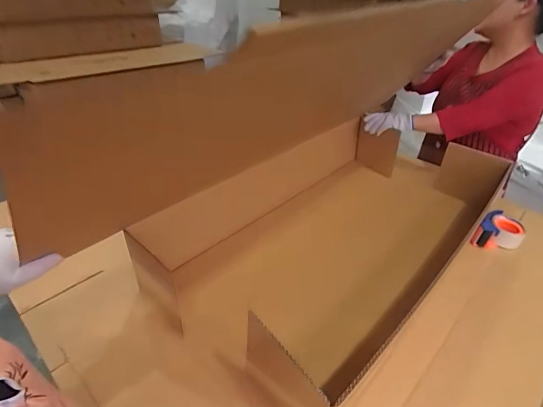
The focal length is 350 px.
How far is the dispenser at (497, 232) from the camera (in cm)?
92.2
